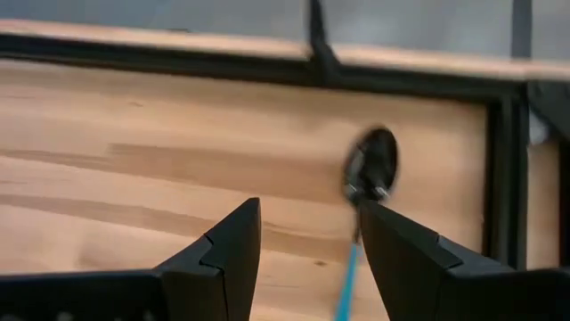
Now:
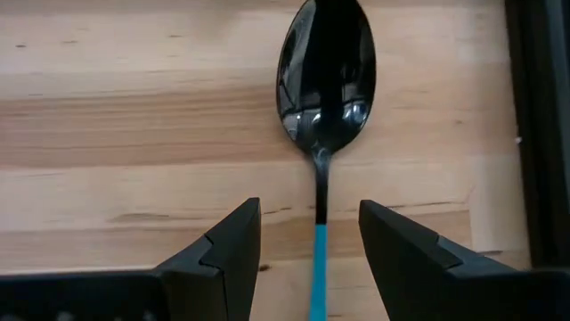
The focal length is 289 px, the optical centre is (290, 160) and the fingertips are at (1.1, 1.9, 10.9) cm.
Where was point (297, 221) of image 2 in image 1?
[341, 240]
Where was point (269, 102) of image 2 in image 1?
[336, 172]
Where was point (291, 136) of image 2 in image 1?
[348, 195]
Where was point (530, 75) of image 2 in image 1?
[493, 181]
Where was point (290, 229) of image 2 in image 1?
[337, 244]
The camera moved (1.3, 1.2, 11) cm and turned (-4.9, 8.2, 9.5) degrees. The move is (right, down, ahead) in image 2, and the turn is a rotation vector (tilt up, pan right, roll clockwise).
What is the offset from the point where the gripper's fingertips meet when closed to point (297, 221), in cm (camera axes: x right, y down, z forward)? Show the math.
Match in image 1: (341, 240)
Lens distortion: small
Corrected for the turn = (341, 240) rotated by (4.9, -8.2, -9.5) degrees = (309, 207)
Parallax in y = 207 − 221 = -14 px
Pixels from centre = 207 − 160 = 47 px
Depth = (focal length × move down − pixels from centre × move ahead) / parallax = (289 × 1.2 − 47 × 11) / (-14) = (346.8 − 517) / (-14) = -170.2 / (-14) = 12.2 cm
Right of the camera = (x − centre x) × depth / focal length = (297 − 290) × 12.2 / 289 = 0.3 cm
Down from the camera = (y − centre y) × depth / focal length = (221 − 160) × 12.2 / 289 = 2.6 cm
Offset = (right, down, depth) − fingertips = (0.3, 2.6, 12.2) − (1.1, 1.9, 10.9) = (-0.8, 0.7, 1.3) cm
Between the fingers? maybe
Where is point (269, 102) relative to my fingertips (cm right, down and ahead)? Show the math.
Match in image 1: (336, 172)
Lens distortion: small
Corrected for the turn = (336, 172) rotated by (4.9, -8.2, -9.5) degrees = (294, 143)
Parallax in y = 143 − 102 = 41 px
Pixels from centre = 143 − 160 = -17 px
Depth = (focal length × move down − pixels from centre × move ahead) / parallax = (289 × 1.2 − (-17) × 11) / 41 = (346.8 − (-187)) / 41 = 533.8 / 41 = 13.0 cm
Right of the camera = (x − centre x) × depth / focal length = (269 − 290) × 13.0 / 289 = -0.9 cm
Down from the camera = (y − centre y) × depth / focal length = (102 − 160) × 13.0 / 289 = -2.6 cm
Offset = (right, down, depth) − fingertips = (-0.9, -2.6, 13.0) − (1.1, 1.9, 10.9) = (-2.0, -4.5, 2.1) cm
Between the fingers? no
